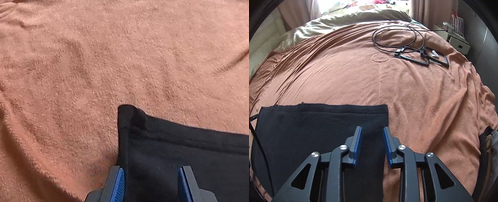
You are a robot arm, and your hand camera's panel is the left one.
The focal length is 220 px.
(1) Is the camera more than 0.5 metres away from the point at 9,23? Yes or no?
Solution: no
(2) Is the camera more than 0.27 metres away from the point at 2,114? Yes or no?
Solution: no
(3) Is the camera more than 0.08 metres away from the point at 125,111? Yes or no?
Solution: yes
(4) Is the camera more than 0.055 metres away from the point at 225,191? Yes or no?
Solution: yes
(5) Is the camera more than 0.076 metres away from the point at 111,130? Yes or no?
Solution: yes
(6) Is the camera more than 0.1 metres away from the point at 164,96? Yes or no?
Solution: yes
